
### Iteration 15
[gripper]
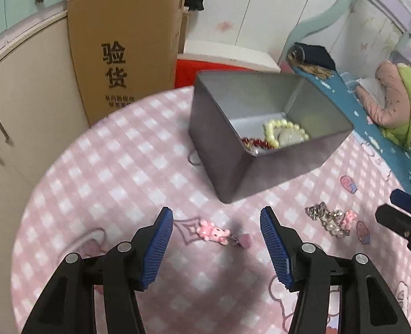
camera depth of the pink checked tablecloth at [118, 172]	0.162 metres
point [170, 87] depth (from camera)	0.824 metres

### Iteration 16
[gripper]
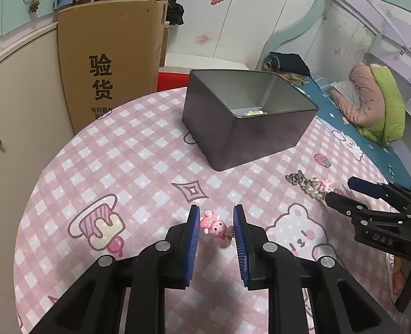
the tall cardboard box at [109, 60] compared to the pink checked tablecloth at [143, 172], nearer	the pink checked tablecloth
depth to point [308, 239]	0.161 metres
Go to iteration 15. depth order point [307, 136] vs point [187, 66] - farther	point [187, 66]

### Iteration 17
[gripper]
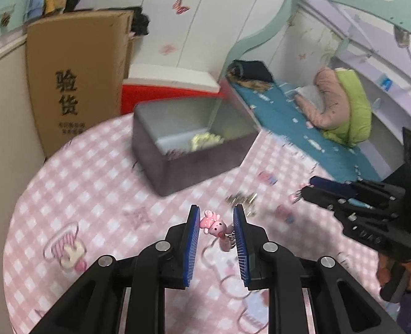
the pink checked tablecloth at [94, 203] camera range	0.184 metres
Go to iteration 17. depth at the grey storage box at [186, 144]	0.292 metres
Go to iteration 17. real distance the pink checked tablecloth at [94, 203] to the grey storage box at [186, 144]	0.162 metres

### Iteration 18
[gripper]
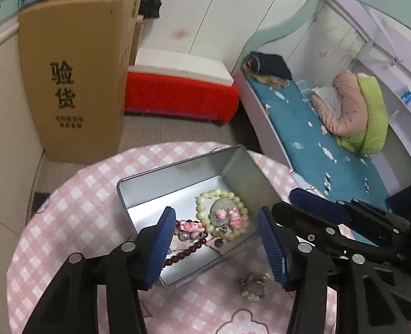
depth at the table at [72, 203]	0.178 metres
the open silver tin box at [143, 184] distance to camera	0.171 metres
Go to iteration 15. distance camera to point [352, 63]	1.179 metres
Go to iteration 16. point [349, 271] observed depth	0.139 metres
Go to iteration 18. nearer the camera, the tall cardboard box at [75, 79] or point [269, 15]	the tall cardboard box at [75, 79]
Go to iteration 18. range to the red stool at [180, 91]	1.105 metres
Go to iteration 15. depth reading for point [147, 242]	0.082 metres
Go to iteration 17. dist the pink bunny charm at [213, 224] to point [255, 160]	0.206 metres
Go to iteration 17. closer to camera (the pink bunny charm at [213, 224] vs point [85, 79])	the pink bunny charm at [213, 224]
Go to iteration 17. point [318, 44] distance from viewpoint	1.376 metres
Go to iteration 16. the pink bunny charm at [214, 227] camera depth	0.134 metres
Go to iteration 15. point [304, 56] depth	0.992 metres
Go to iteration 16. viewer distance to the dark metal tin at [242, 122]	0.151 metres
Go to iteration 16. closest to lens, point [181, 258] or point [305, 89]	point [181, 258]
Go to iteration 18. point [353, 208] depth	0.128 metres
